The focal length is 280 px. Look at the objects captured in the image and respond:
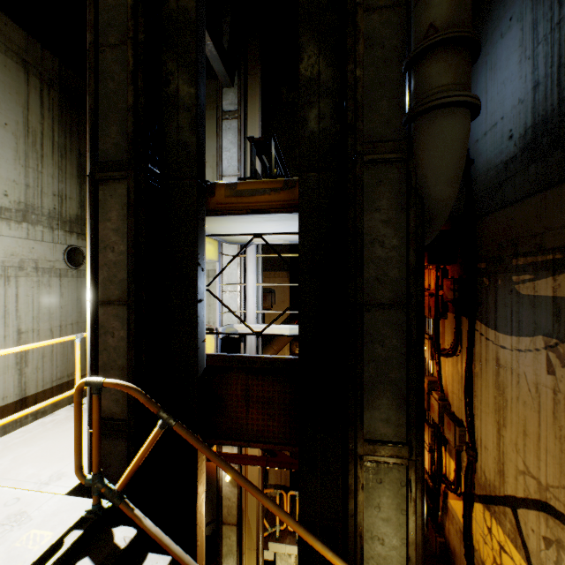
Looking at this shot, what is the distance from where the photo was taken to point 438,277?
7.04 metres

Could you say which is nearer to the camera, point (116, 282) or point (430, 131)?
point (430, 131)

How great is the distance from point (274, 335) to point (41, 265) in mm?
8863

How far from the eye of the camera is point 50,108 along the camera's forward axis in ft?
29.3

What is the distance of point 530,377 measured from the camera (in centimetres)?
418

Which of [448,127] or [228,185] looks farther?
[228,185]

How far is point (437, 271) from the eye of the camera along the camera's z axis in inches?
277

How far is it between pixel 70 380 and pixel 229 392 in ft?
29.4

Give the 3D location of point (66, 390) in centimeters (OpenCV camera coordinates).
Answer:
(-725, 363, 949)

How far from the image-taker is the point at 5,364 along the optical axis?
770cm

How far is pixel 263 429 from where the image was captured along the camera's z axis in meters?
3.71

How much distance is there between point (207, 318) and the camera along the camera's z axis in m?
10.1

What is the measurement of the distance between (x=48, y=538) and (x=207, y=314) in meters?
7.68

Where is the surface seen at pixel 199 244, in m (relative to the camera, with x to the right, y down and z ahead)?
(-1.04, -0.47, 3.54)

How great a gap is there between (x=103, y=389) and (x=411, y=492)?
3.51 meters

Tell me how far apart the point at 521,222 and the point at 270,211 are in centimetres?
390

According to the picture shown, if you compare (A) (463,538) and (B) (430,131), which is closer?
(B) (430,131)

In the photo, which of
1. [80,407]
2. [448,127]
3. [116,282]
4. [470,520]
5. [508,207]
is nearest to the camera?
[448,127]

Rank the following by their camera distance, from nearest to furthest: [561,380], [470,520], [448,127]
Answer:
[448,127] < [561,380] < [470,520]

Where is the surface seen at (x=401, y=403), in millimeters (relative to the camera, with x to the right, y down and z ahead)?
(1187, 1214, 2824)

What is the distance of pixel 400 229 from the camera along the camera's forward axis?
282 centimetres

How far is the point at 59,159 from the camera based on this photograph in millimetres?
9242

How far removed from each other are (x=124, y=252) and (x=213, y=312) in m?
6.99
